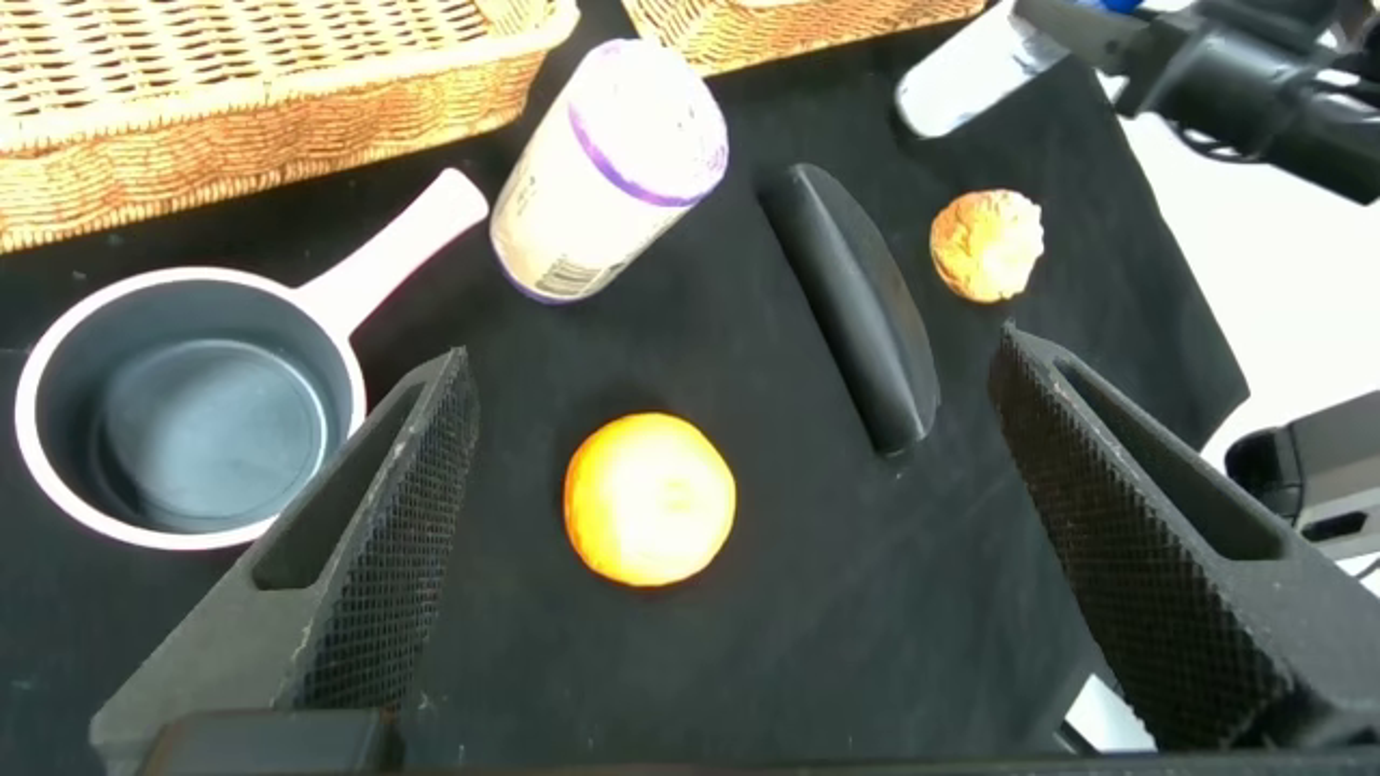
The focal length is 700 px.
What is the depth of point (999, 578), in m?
0.439
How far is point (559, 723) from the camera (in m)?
0.284
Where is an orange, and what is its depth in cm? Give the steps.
Location: (650, 477)
Edge pixels: (649, 414), (649, 585)
Apparent size = 585 - 414 = 171 px
Physical size: about 7.0 cm
Depth = focal length * physical size / apparent size = 700 * 7.0 / 171 = 28.7 cm
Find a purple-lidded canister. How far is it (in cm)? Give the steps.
Location: (626, 154)
Edge pixels: (545, 117), (661, 233)
Apparent size = sqrt((661 - 545)^2 + (233 - 117)^2) = 164 px
Physical size: about 6.0 cm
Depth = focal length * physical size / apparent size = 700 * 6.0 / 164 = 25.6 cm
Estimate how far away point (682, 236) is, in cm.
37.7
